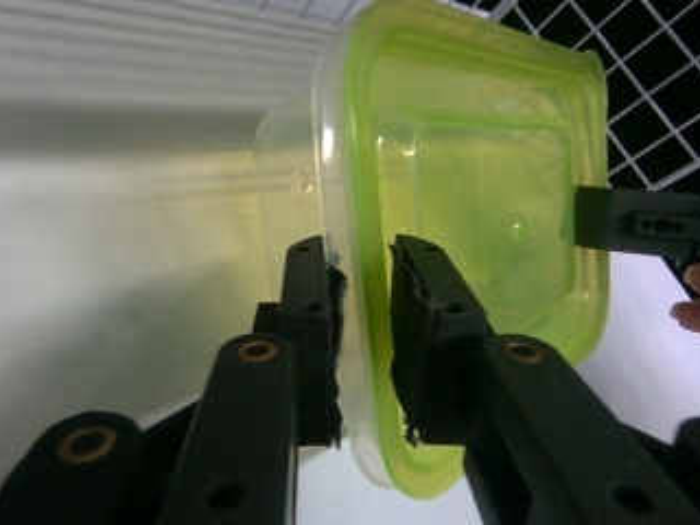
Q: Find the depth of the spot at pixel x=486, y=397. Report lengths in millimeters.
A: 70 mm
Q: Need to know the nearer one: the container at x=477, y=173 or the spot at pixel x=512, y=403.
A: the spot at pixel x=512, y=403
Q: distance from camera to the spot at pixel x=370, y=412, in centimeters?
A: 9.7 cm
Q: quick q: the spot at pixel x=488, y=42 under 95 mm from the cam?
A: no
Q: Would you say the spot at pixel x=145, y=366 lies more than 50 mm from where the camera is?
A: yes
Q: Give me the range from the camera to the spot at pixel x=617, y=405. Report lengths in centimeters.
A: 27.6 cm
